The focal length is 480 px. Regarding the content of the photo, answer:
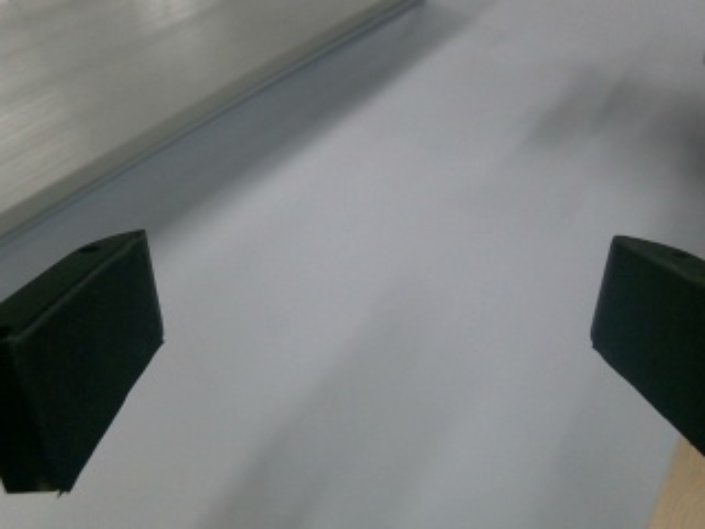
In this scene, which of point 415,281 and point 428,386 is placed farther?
point 415,281

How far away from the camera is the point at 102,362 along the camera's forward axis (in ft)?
0.25

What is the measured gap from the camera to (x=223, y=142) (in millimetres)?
238

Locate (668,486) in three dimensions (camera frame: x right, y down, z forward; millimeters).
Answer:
(106, 74, 161)

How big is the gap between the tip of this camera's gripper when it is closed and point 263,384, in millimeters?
75

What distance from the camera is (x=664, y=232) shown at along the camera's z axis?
0.735 feet

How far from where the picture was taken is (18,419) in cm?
6.2

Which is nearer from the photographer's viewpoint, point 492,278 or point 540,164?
point 492,278

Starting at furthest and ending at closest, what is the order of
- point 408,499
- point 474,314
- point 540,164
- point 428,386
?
1. point 540,164
2. point 474,314
3. point 428,386
4. point 408,499

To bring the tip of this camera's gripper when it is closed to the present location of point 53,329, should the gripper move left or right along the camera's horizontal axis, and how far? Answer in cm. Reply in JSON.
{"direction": "left", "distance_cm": 5.0}

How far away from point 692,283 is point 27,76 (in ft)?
0.93

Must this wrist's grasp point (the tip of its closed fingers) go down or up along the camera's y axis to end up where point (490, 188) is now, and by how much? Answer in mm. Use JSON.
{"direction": "up", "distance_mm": 39}

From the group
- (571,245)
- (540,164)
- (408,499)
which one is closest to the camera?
(408,499)

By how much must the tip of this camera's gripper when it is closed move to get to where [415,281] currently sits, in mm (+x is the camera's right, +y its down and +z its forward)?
(18, 5, 84)

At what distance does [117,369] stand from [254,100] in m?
0.21

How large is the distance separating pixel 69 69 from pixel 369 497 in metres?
0.24

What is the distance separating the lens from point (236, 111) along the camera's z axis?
0.25 meters

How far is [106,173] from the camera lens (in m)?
0.21

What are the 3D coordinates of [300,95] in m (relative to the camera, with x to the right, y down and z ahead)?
(-0.029, -0.094, 0.267)

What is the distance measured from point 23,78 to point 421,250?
212 millimetres

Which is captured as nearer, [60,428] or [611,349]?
[60,428]

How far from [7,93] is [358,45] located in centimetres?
19.6

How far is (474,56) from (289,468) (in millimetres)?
275

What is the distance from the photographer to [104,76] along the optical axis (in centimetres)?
23.8

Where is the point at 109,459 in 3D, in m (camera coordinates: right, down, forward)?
(-0.075, 0.060, 0.144)

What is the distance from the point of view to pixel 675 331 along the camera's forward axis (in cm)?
7.5

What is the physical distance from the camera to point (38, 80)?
232 millimetres
